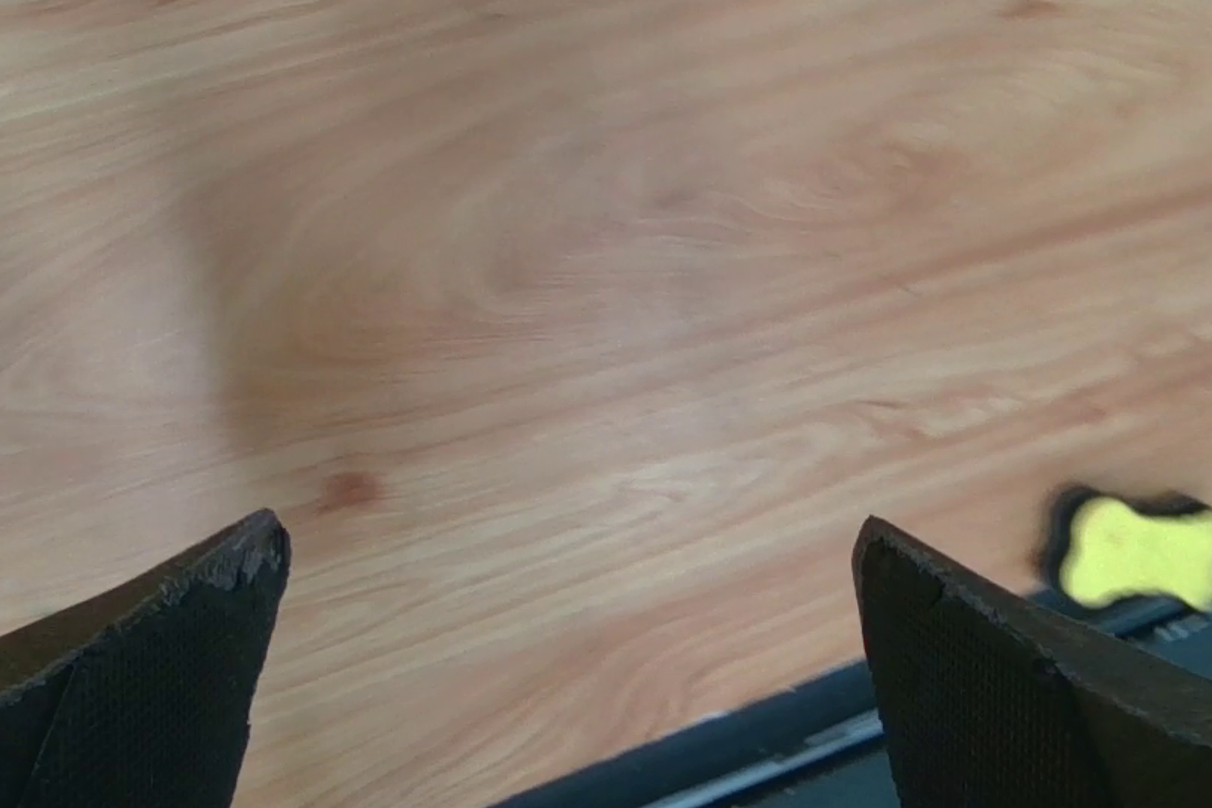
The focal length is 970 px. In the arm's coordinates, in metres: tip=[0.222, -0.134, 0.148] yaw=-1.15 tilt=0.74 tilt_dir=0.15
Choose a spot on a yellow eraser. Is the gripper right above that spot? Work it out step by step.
Yellow eraser: pixel (1139, 554)
Going straight down, the gripper lands at: (452, 393)
Error right in the picture ≈ 0.254 m
Error up in the picture ≈ -0.067 m
Picture right, in the arm's axes = (cos(yaw), sin(yaw)) = (cos(-1.15), sin(-1.15)) = (0.408, -0.913)
Picture up, in the arm's axes = (-sin(yaw), cos(yaw)) = (0.913, 0.408)
Move = error right · picture right + error up · picture up = 0.254 · (0.408, -0.913) + (-0.067) · (0.913, 0.408) = (0.042, -0.259) m
Target = tip + move = (0.222, -0.134) + (0.042, -0.259) = (0.264, -0.393) m
Distance to move = √(0.042² + (-0.259)²) = 0.262 m
Lined up (within 0.02 m)? 0.262 ≥ 0.02, so no
